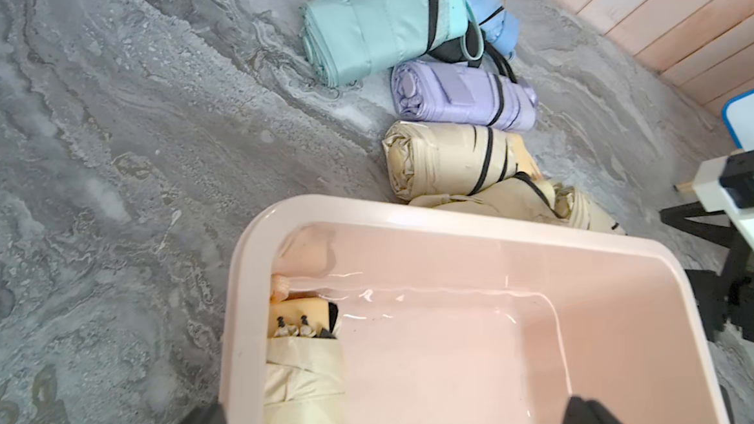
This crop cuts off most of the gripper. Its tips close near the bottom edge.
Q1. Left/right offset of the pale pink storage box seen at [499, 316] with respect to the end effector? Report lengths in meters. Roughly is fine.
A1. 0.09 metres to the right.

Q2. If the end effector travels 0.4 metres straight along where it's pointed, does it stop short of the pale pink storage box?
A2. No.

